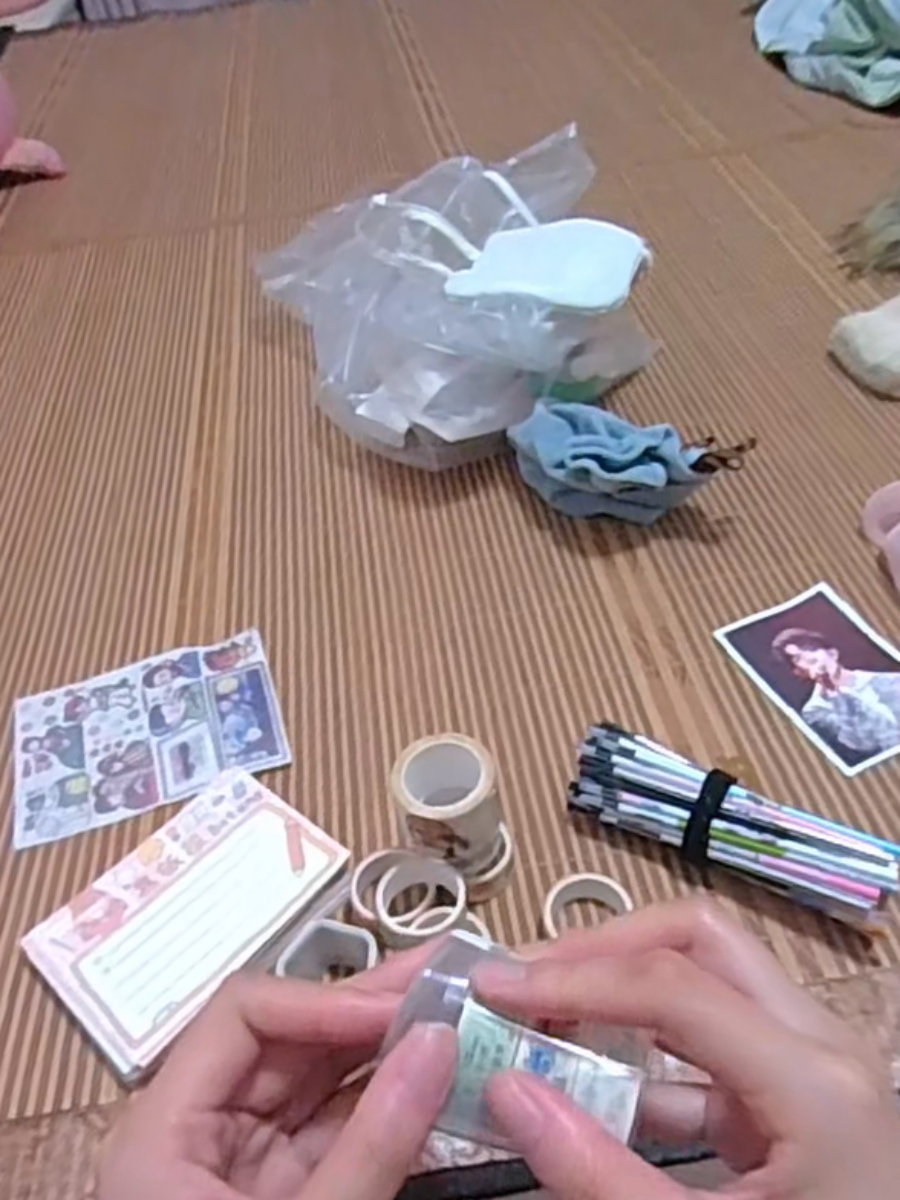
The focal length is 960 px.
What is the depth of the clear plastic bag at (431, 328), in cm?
70.4
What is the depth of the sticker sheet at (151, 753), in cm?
50.1
